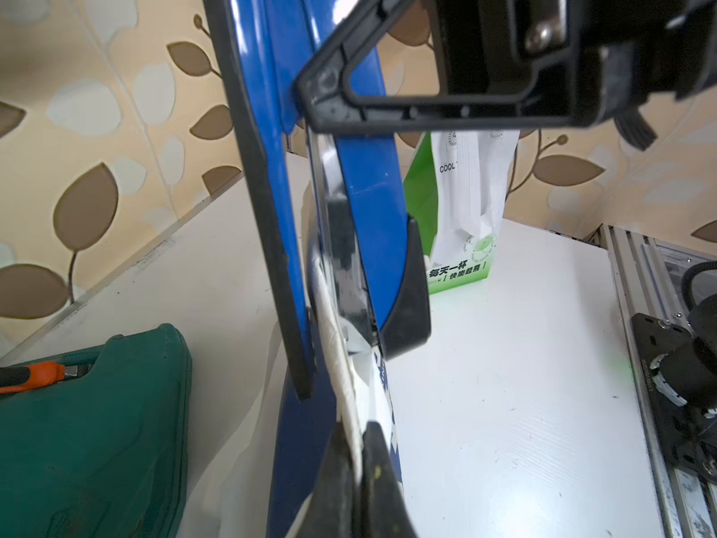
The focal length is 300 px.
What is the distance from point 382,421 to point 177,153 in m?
0.566

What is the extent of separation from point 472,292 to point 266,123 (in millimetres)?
430

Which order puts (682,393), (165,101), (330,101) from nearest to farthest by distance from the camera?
(330,101) → (682,393) → (165,101)

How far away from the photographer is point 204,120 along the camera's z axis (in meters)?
0.538

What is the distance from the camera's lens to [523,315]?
1.426ft

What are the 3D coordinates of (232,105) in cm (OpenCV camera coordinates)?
(-3.3, -4.1, 7.9)

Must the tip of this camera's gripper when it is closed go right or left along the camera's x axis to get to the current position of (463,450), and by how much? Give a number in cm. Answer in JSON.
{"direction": "right", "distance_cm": 11.1}

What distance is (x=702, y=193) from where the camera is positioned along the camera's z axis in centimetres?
49.9

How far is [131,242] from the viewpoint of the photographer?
1.558 ft

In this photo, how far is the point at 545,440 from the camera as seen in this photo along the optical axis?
328mm

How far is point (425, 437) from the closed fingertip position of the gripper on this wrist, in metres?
0.268

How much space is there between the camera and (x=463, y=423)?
33.4 centimetres

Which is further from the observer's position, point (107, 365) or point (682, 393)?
point (682, 393)

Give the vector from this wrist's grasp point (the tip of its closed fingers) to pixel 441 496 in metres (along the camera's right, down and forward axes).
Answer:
(0.081, 0.156, 0.195)

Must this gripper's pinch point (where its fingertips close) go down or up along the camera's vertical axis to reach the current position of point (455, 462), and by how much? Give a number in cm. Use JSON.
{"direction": "down", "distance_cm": 13.6}

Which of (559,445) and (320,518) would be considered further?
(559,445)

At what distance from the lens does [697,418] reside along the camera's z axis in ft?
1.118

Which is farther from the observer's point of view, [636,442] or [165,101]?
[165,101]

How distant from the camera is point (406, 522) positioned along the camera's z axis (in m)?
0.060

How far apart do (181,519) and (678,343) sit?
2.019 feet

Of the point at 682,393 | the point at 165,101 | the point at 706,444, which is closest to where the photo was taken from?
the point at 706,444

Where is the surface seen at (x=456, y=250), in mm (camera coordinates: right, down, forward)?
(127, -23, 390)

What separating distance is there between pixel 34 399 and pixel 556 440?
51.9 cm

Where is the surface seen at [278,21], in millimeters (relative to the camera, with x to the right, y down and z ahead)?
(-23, -67, 87)

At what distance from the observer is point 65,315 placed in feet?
1.316

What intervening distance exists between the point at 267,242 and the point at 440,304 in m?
0.387

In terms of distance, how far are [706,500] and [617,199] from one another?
44.2 cm
